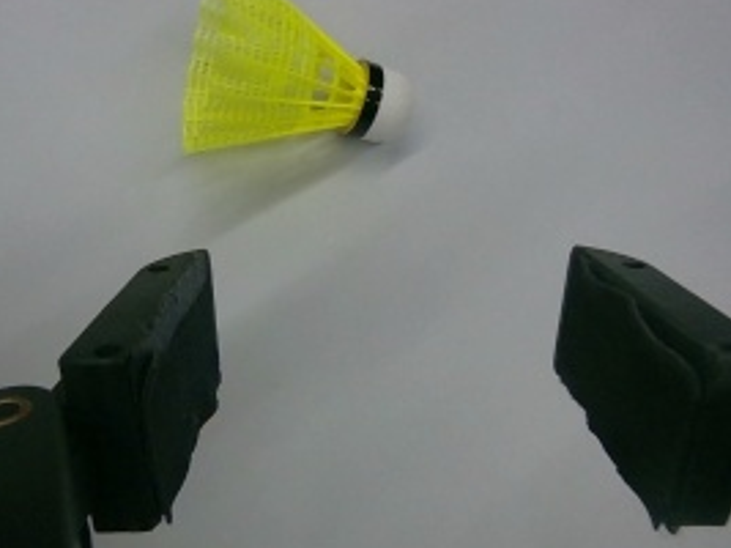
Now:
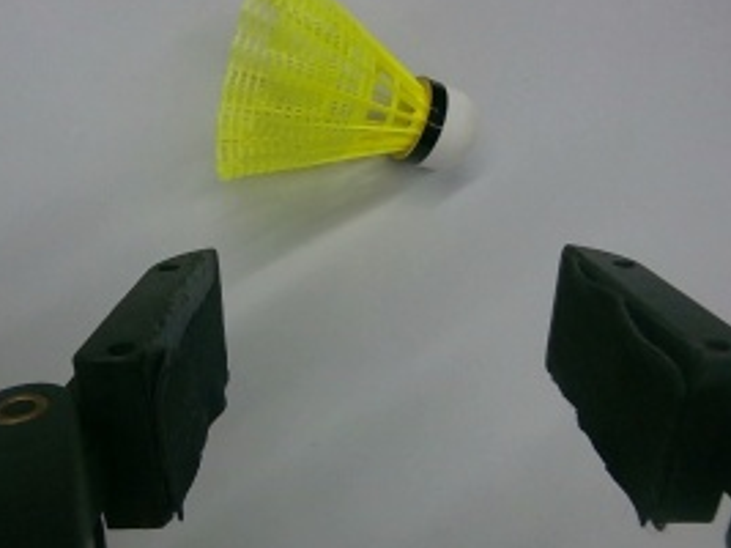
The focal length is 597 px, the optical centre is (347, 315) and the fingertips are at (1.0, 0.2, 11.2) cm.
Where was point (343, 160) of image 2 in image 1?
[294, 134]
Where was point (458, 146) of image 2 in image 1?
[396, 120]
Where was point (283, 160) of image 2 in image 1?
[241, 135]
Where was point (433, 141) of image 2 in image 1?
[373, 115]
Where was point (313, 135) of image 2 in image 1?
[266, 112]
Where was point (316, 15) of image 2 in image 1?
[260, 3]
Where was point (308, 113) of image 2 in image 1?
[257, 89]
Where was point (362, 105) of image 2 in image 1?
[307, 84]
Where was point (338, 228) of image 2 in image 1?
[293, 197]
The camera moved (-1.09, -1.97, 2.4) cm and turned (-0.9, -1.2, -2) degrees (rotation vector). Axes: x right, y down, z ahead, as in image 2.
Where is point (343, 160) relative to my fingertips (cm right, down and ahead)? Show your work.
In image 1: (294, 134)
Lens distortion: small
With the camera's turn undone = (294, 134) rotated by (0.9, 1.2, 2) degrees = (313, 122)
Parallax in y = 122 - 160 = -38 px
Pixels from centre = 122 - 315 = -193 px
Depth = (focal length * move down - pixels from centre * move ahead) / parallax = (597 * (-1.97) - (-193) * 2.4) / (-38) = (-1176.09 - (-463.2)) / (-38) = -712.89 / (-38) = 18.8 cm
Right of the camera = (x - centre x) * depth / focal length = (343 - 347) * 18.8 / 597 = -0.1 cm
Down from the camera = (y - centre y) * depth / focal length = (160 - 315) * 18.8 / 597 = -4.9 cm
Offset = (right, down, depth) - fingertips = (-0.1, -4.9, 18.8) - (1.0, 0.2, 11.2) = (-1.1, -5.1, 7.6) cm
Would the fingertips close on that exact spot? no
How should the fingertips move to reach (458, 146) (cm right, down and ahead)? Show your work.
In image 1: (396, 120)
Lens distortion: small
With the camera's turn undone = (396, 120) rotated by (0.9, 1.2, 2) degrees = (416, 111)
Parallax in x = 416 - 458 = -42 px
Pixels from centre = 416 - 347 = 69 px
Depth = (focal length * move right - pixels from centre * move ahead) / parallax = (597 * (-1.09) - 69 * 2.4) / (-42) = (-650.73 - 165.6) / (-42) = -816.33 / (-42) = 19.4 cm
Right of the camera = (x - centre x) * depth / focal length = (458 - 347) * 19.4 / 597 = 3.6 cm
Down from the camera = (y - centre y) * depth / focal length = (146 - 315) * 19.4 / 597 = -5.5 cm
Offset = (right, down, depth) - fingertips = (3.6, -5.5, 19.4) - (1.0, 0.2, 11.2) = (2.6, -5.7, 8.2) cm
Would the fingertips close on that exact spot? no
